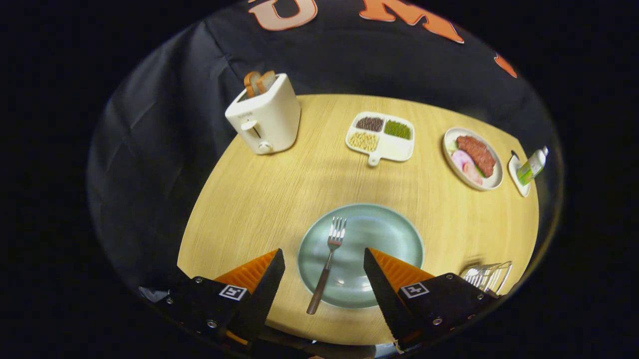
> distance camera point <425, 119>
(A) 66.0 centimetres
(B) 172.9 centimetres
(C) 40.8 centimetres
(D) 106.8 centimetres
C
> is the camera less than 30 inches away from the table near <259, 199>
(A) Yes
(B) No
A
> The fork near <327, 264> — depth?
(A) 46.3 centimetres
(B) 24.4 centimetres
B
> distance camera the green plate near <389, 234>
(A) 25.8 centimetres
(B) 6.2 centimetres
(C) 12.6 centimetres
A
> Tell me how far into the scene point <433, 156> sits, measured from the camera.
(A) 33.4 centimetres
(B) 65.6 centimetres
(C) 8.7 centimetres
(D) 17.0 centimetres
A
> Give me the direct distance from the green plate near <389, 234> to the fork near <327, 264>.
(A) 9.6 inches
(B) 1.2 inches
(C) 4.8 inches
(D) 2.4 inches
C
